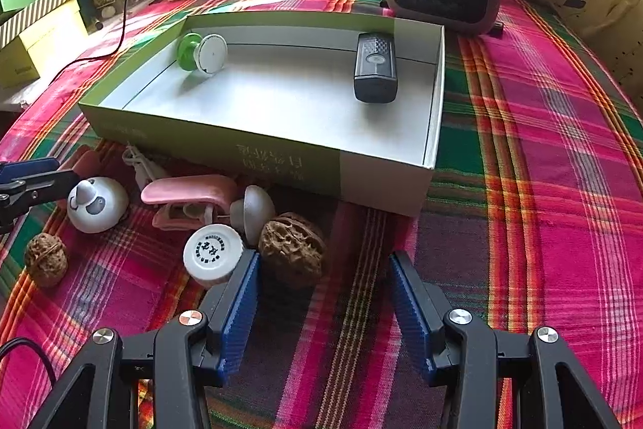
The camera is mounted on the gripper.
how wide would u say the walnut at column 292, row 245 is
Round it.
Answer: It measures about 3 cm.
